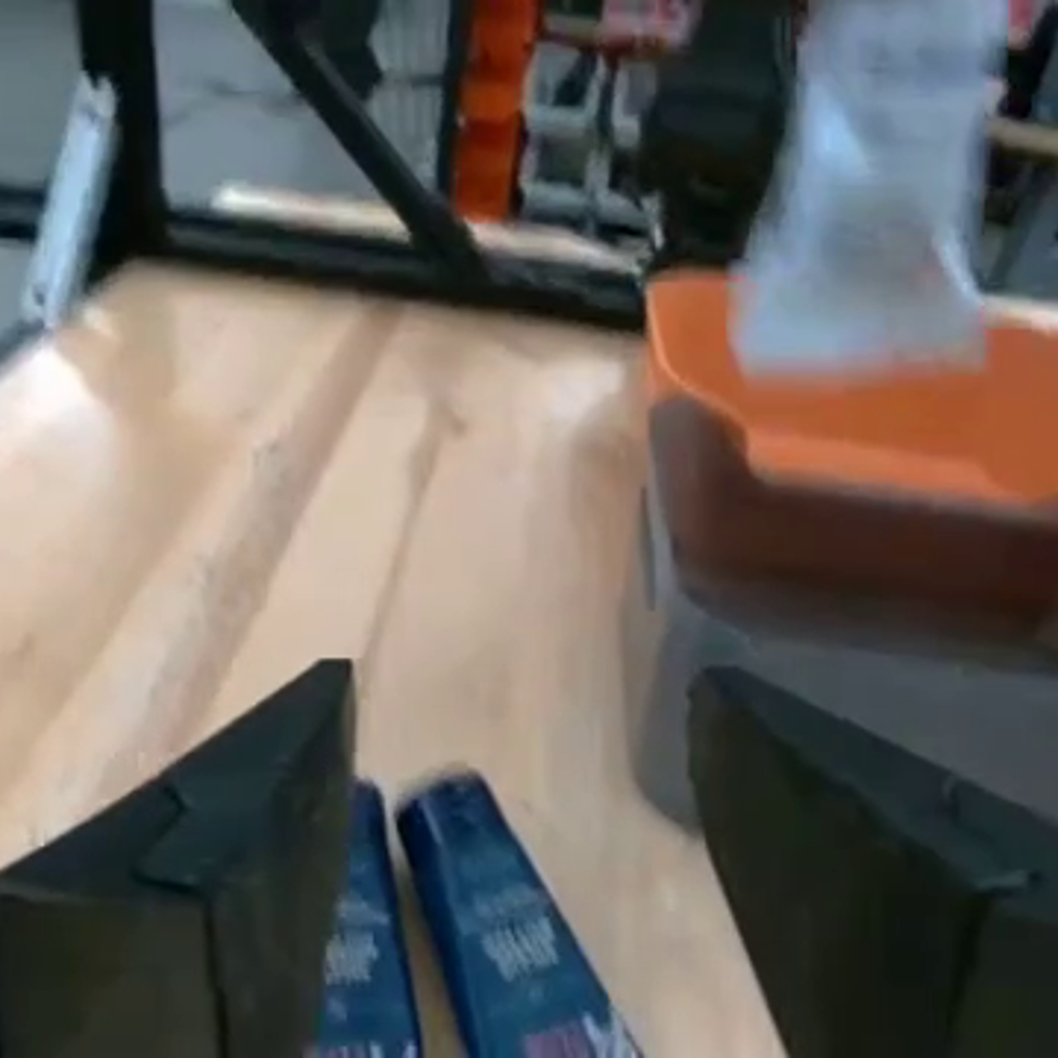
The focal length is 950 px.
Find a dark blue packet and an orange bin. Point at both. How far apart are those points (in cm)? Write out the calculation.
Dark blue packet: pixel (533, 1009), depth ≈ 22.1 cm
Orange bin: pixel (927, 442), depth ≈ 47.8 cm
Offset in the image plane ≈ 27.7 cm
Depth offset = 47.8 - 22.1 = 25.7 cm
Distance = sqrt(offset in the image plane^2 + depth offset^2) = sqrt(27.7^2 + 25.7^2) = 37.8 cm
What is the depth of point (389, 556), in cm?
38.4
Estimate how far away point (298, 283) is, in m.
0.61
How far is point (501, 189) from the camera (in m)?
2.45
